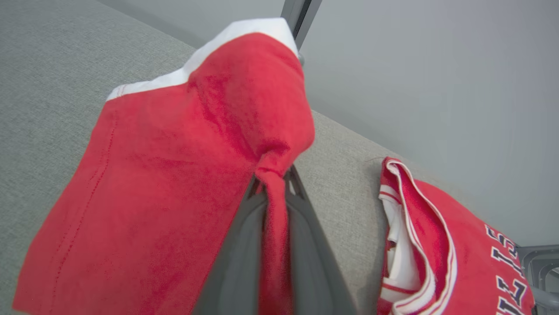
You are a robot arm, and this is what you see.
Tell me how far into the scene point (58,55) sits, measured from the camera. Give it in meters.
0.20 meters
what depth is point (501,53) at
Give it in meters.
0.33 meters
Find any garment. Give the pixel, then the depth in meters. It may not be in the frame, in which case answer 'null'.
(174,175), 0.13 meters
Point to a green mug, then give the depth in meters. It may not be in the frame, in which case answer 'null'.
null
